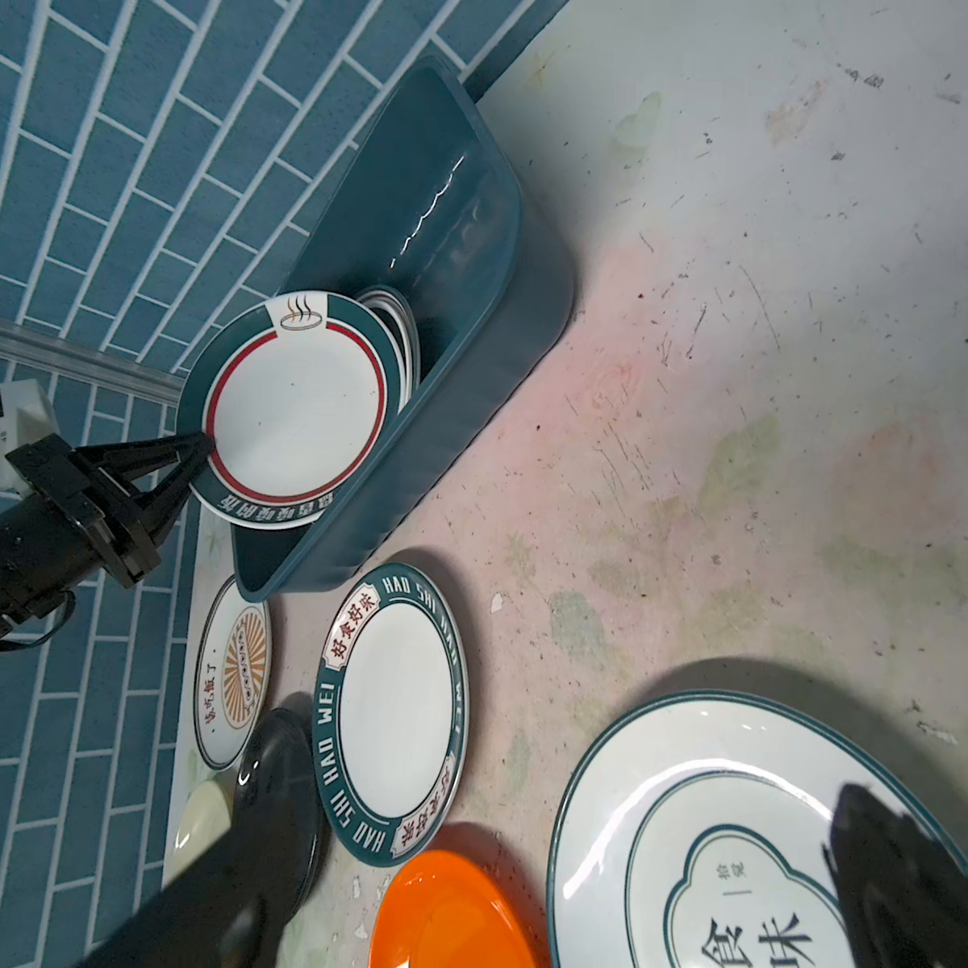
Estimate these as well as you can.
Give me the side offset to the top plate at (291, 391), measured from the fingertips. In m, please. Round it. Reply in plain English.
In the left-right direction, the top plate at (291, 391) is displaced from the claw by 0.20 m to the left.
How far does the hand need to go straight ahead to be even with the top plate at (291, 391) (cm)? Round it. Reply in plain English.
The along-axis distance from the fingertips to the top plate at (291, 391) works out to 36 cm.
